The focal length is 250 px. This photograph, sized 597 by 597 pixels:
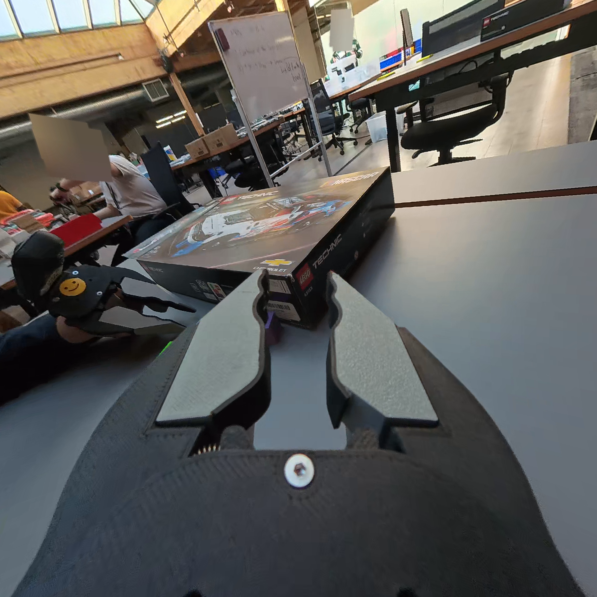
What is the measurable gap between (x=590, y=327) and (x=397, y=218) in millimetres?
265

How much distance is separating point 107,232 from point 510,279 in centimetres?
206.2

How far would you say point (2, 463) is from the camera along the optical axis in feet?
0.907

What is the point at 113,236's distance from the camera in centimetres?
171.8

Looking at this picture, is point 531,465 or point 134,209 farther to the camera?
point 134,209

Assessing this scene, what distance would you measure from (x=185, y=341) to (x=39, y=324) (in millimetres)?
434

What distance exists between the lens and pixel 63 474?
239mm

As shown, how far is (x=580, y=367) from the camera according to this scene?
6.37 inches

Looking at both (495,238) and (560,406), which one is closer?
(560,406)

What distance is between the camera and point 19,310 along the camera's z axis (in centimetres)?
330.7

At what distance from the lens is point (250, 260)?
0.285 m

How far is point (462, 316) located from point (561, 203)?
0.213 m

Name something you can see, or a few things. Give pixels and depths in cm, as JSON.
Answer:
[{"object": "purple cube", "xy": [274, 329], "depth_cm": 27.1}]

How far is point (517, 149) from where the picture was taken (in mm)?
2038

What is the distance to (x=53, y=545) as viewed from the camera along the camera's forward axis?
0.043m

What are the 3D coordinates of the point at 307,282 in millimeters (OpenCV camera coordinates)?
(9, -16, 248)

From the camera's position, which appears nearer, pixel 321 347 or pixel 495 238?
pixel 321 347

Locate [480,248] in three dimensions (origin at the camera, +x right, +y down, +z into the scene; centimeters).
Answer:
(20.3, -5.6, 27.9)
